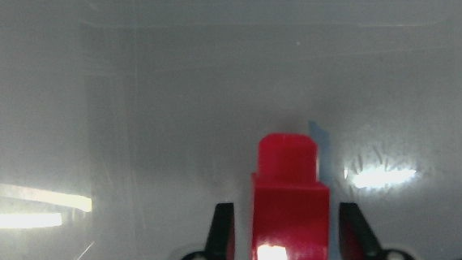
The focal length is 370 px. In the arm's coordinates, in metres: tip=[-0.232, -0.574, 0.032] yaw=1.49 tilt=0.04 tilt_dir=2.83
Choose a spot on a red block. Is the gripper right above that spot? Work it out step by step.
Red block: at (290, 218)
Going straight down, the gripper lands at: (290, 220)
Gap right in the picture: about -0.002 m
Gap up in the picture: about 0.007 m
Picture right, in the arm's axes = (cos(yaw), sin(yaw)) = (cos(1.49), sin(1.49)) = (0.081, 0.997)
Picture up, in the arm's axes = (-sin(yaw), cos(yaw)) = (-0.997, 0.081)
Move = gap right * picture right + gap up * picture up = -0.002 * (0.081, 0.997) + 0.007 * (-0.997, 0.081) = (-0.007, -0.001) m
Goal = tip + move = (-0.232, -0.574) + (-0.007, -0.001) = (-0.239, -0.575) m
Length of the move = sqrt((-0.007)^2 + (-0.001)^2) = 0.007 m
Lined up (within 0.02 m)? 0.007 < 0.02, so yes
